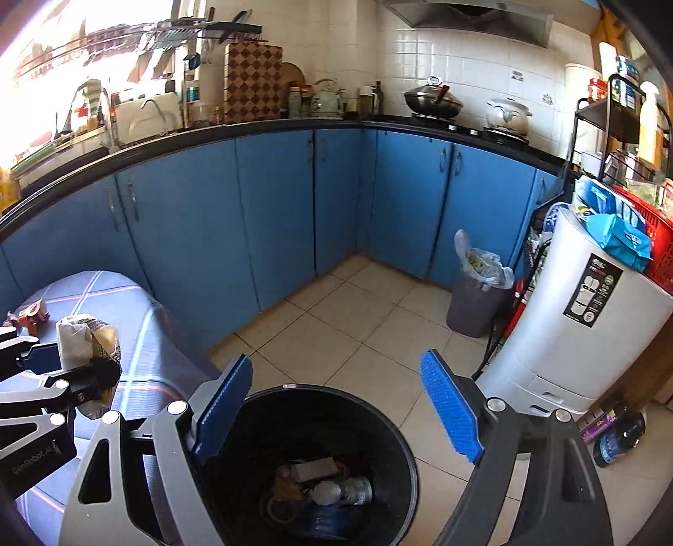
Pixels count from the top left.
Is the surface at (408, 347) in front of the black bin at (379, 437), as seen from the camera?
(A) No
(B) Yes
(A) No

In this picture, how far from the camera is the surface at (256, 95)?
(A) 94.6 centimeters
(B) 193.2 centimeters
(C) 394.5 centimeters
(A) 94.6 centimeters

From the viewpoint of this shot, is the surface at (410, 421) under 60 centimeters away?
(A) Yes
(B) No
(B) No

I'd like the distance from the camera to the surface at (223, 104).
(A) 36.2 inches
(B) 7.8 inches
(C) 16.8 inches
(A) 36.2 inches

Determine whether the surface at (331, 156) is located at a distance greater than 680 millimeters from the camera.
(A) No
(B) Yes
(B) Yes

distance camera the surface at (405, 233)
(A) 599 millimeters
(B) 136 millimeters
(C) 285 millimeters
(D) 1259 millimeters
(D) 1259 millimeters

